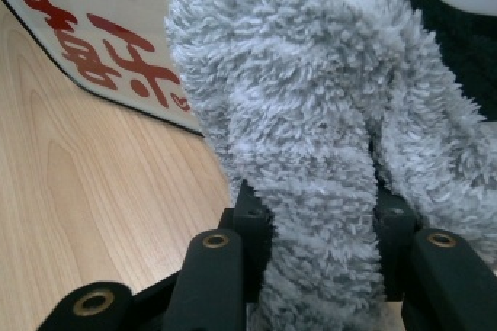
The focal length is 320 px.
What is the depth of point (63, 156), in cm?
21.0
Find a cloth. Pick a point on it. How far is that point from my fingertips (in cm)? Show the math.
Where the fingertips would meet: pixel (308, 192), depth: about 11.2 cm
Cloth: pixel (318, 145), depth: about 7.6 cm
Ahead = object depth - fingertip depth = 7.6 - 11.2 = -3.6 cm
Right of the fingertips: about 0.0 cm
Down from the fingertips: about -1.3 cm
Distance = sqrt(ahead^2 + right^2 + down^2) = sqrt((-3.6)^2 + 0.0^2 + (-1.3)^2) = 3.8 cm
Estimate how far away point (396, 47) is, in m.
0.070
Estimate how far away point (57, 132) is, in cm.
22.0
